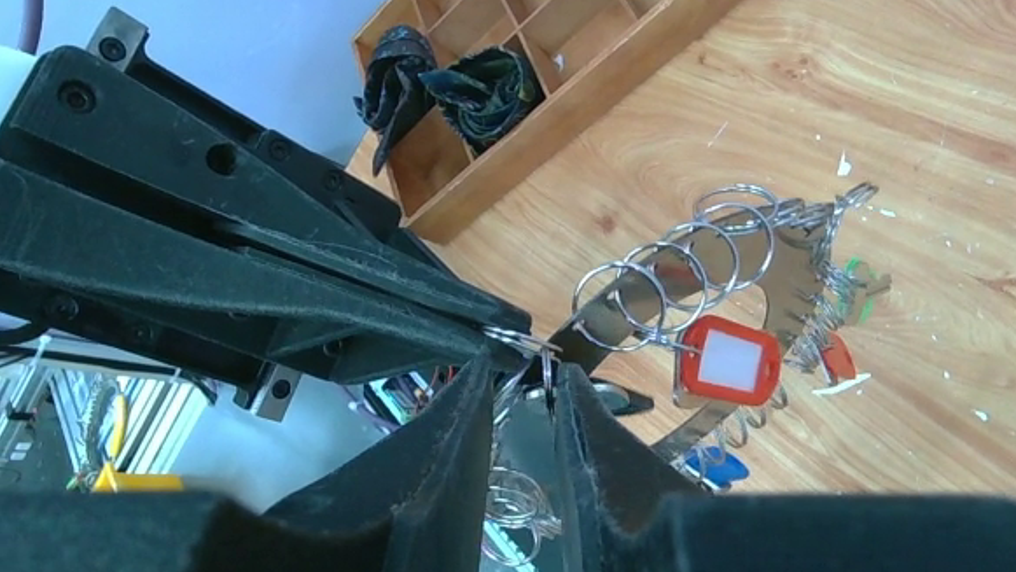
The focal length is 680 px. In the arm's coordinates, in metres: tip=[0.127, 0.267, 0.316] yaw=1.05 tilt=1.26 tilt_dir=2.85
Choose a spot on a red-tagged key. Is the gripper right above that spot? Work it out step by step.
Red-tagged key: pixel (843, 373)
Spot straight below the gripper: (850, 465)
Error right in the image: about 0.005 m
Error up in the image: about 0.052 m
Image right, in the arm's axes = (cos(yaw), sin(yaw)) = (cos(1.05), sin(1.05)) = (0.498, 0.867)
Image up, in the arm's axes = (-sin(yaw), cos(yaw)) = (-0.867, 0.498)
Move = error right * image right + error up * image up = 0.005 * (0.498, 0.867) + 0.052 * (-0.867, 0.498) = (-0.043, 0.030) m
Goal = tip + move = (0.127, 0.267) + (-0.043, 0.030) = (0.084, 0.297) m
Distance to move = sqrt((-0.043)^2 + 0.030^2) = 0.052 m
Lined up (within 0.02 m)? 0.052 >= 0.02, so no
